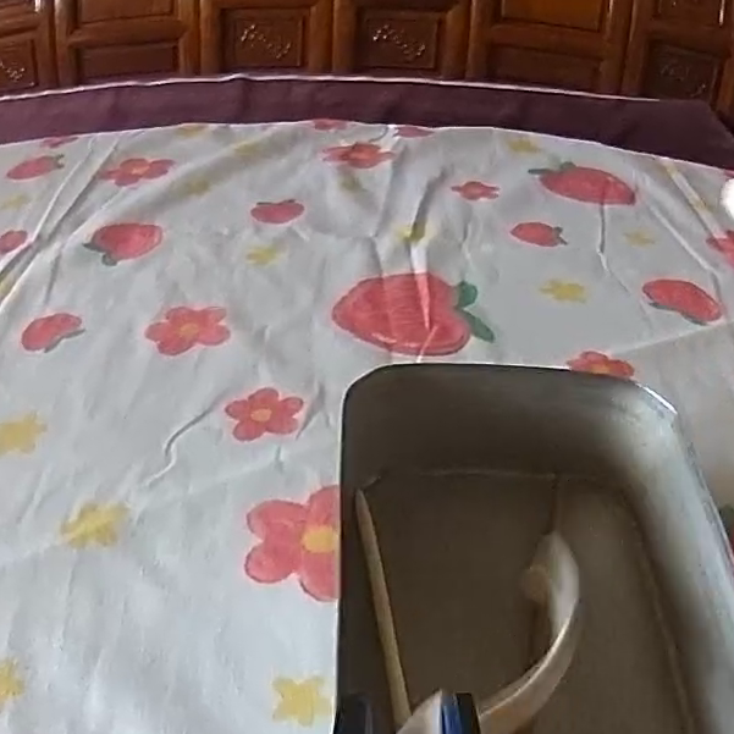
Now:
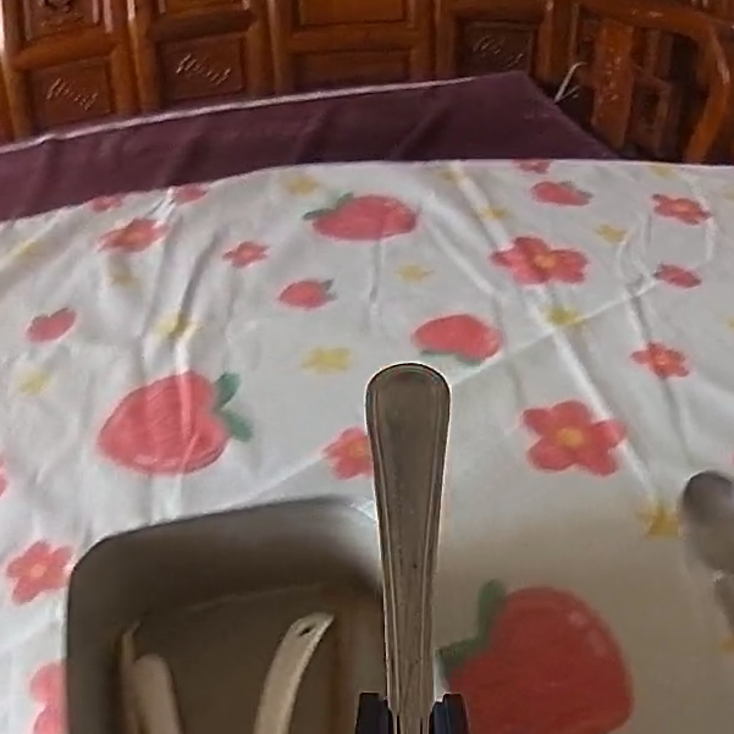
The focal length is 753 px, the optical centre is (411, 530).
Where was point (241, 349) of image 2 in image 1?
[477, 265]
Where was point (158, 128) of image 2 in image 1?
[350, 87]
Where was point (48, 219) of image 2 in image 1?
[265, 127]
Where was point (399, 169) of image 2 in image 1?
[615, 152]
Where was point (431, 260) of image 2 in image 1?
[653, 231]
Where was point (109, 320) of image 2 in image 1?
[339, 217]
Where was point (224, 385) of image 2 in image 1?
[463, 291]
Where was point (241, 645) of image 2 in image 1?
[487, 515]
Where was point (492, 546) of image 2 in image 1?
[724, 477]
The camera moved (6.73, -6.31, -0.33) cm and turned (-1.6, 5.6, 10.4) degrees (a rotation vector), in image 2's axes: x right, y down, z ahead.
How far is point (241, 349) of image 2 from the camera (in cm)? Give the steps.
In image 1: (477, 265)
Lens distortion: too large to triangulate
Depth ≈ 42.1 cm
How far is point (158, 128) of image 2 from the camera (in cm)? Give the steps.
In image 1: (350, 87)
Lens distortion: too large to triangulate
Depth ≈ 94.2 cm
